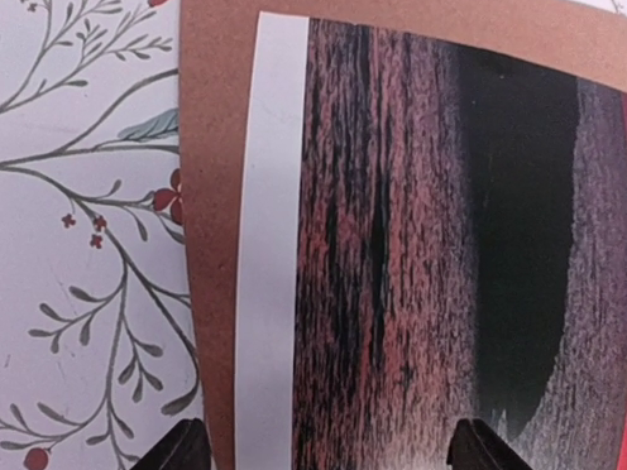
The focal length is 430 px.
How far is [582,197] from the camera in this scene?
0.450ft

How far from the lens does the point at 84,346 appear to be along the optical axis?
0.108 m

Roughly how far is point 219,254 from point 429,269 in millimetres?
61

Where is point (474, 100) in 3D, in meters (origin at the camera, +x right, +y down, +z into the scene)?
(0.054, -0.045, 0.133)

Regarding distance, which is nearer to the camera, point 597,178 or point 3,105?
point 3,105

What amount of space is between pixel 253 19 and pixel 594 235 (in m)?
0.142

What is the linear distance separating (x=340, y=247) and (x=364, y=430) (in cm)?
5.4

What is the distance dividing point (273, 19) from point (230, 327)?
0.311 ft

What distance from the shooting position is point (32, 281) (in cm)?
10.7

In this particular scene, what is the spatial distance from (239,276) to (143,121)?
53 millimetres

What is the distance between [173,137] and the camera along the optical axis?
117 mm

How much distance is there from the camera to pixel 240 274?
0.116 metres

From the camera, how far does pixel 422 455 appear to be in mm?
118

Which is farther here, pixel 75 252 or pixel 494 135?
pixel 494 135

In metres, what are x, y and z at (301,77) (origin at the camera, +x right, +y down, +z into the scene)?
(-0.004, -0.047, 0.124)

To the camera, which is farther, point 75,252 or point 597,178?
point 597,178

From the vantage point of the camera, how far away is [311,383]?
11.6 cm

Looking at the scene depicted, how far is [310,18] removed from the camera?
12.7 cm

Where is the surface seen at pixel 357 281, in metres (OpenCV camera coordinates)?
(0.012, 0.013, 0.121)

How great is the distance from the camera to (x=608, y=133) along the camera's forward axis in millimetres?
143

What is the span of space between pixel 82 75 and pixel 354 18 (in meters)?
0.089
